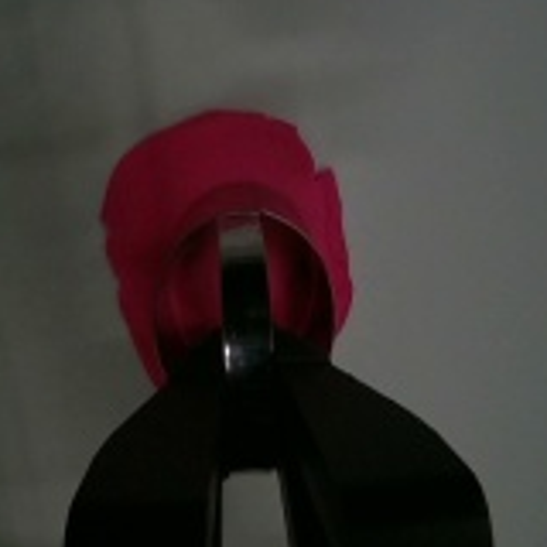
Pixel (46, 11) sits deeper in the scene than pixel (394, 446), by 4 inches.
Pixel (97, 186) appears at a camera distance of 8 inches.
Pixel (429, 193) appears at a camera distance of 8 inches.
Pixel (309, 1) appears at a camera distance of 8 inches.
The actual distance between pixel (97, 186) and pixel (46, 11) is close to 2 inches.
